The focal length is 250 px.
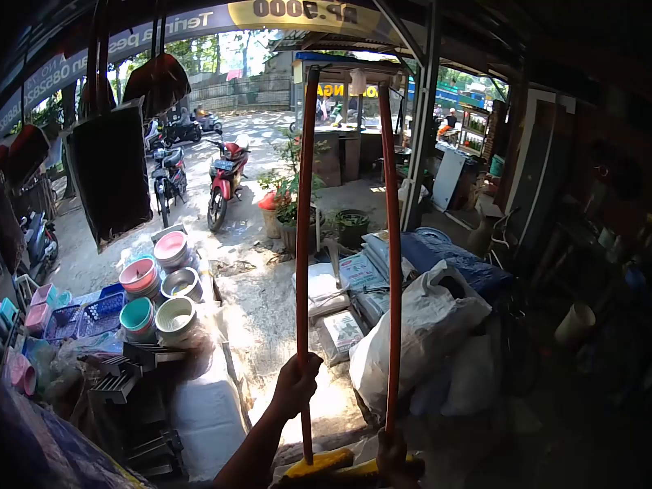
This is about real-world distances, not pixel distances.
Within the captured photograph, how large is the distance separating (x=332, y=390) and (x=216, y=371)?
72.1 cm

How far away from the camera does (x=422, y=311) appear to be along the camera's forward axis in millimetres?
1037

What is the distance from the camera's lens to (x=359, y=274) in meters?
2.057

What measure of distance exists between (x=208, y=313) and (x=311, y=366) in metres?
1.118

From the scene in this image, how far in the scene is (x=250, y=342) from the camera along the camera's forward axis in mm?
1657

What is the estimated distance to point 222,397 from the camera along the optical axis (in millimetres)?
964

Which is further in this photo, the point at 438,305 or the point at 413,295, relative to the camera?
the point at 413,295

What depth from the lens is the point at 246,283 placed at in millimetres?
2159

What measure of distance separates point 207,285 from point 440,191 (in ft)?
10.906

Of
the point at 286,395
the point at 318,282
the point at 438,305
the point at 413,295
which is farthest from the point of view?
the point at 318,282

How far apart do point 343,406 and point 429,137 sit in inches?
76.16

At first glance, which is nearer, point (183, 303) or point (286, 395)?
point (286, 395)

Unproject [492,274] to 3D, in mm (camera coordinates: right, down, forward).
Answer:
(992, 179, 1253)

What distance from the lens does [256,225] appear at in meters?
3.026

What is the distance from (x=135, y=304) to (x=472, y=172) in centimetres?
388.5

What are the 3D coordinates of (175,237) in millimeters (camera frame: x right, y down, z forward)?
(-986, -48, 1435)

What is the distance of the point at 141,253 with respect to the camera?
136.2cm

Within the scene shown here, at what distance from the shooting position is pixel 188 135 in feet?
24.701

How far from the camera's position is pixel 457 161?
3031mm

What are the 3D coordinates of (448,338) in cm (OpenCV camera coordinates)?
(53.8, 42.0, 96.4)

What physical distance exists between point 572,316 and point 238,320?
2791 millimetres

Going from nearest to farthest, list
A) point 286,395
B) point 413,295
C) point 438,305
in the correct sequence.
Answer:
point 286,395, point 438,305, point 413,295

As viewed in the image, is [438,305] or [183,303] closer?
[438,305]
